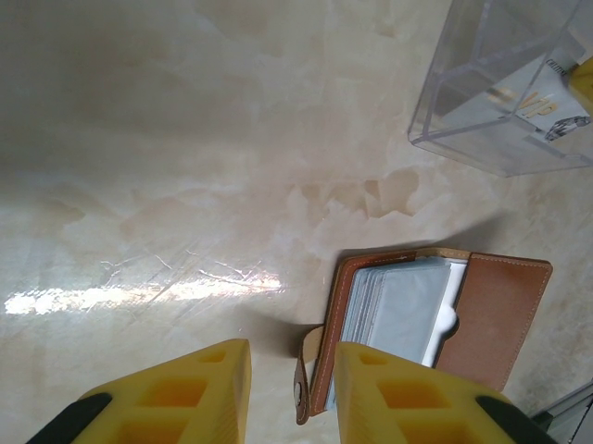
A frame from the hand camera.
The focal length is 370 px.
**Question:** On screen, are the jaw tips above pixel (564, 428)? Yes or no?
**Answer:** yes

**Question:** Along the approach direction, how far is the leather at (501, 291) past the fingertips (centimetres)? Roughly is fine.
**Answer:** 13 centimetres

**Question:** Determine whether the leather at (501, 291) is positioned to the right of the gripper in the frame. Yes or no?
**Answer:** yes

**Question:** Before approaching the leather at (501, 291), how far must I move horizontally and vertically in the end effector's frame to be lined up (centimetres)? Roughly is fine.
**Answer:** right by 14 centimetres; down by 7 centimetres

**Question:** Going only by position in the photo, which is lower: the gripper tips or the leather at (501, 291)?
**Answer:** the gripper tips

